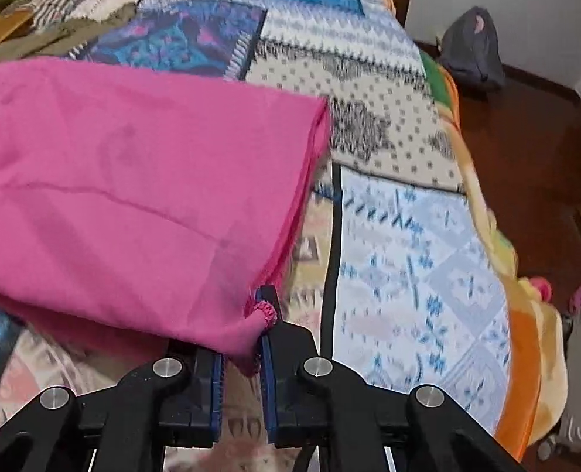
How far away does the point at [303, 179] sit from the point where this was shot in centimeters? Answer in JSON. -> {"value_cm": 22.8}
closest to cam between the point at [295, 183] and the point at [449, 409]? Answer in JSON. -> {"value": "point at [449, 409]"}
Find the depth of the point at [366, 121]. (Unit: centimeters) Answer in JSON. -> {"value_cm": 34.8}
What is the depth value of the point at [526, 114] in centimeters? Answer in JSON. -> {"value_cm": 141.5}
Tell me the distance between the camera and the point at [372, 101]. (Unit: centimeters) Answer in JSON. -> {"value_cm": 37.3}
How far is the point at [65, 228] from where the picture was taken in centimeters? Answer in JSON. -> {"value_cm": 12.0}
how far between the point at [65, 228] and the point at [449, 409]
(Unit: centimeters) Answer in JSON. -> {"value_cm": 13.8}
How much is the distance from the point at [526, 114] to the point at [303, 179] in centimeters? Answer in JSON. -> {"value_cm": 174.1}
